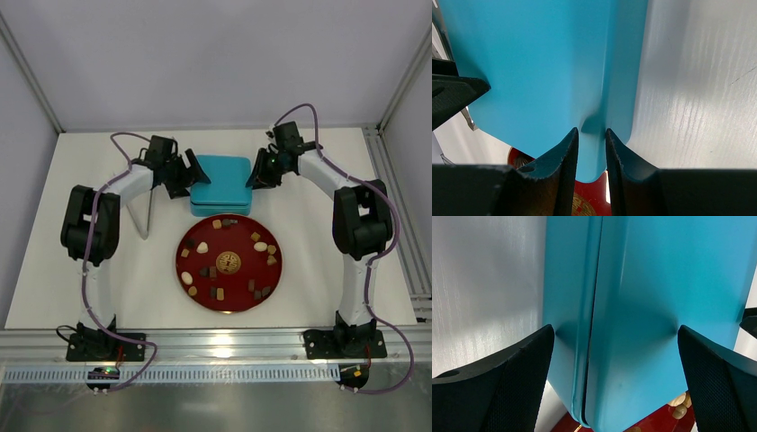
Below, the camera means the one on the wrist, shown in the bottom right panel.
Question: Identify whether the box at x=667, y=249 is left or right of the gripper in the image.
a. right
b. left
Answer: a

